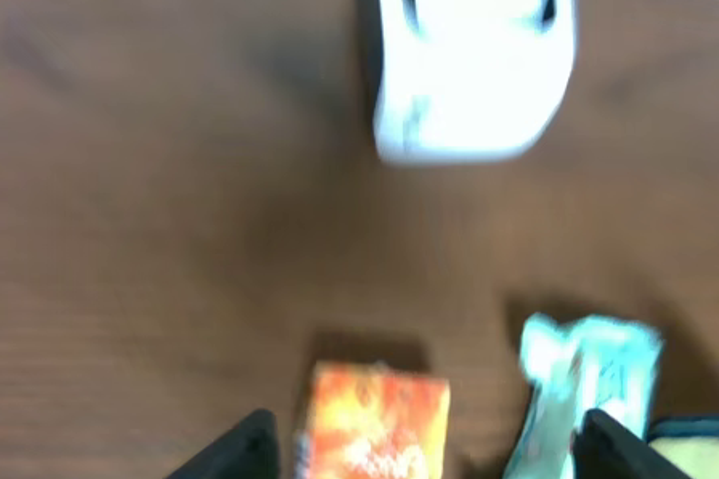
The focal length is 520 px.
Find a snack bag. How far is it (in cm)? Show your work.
Location: (374, 438)
Edge pixels: (301, 452), (442, 465)
Size in the image = √((442 − 301)² + (465 − 452)²) = 142 px
Real size ≈ 5.2 cm
Distance = focal length × real size ÷ size in the image = 520 × 5.2 ÷ 142 = 19.0 cm
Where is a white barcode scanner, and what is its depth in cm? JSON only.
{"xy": [467, 28], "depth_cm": 21.0}
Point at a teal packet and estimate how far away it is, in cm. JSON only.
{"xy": [588, 360], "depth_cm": 21.8}
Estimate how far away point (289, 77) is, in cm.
25.3
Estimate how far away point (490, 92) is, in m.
0.213
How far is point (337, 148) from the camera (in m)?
0.251
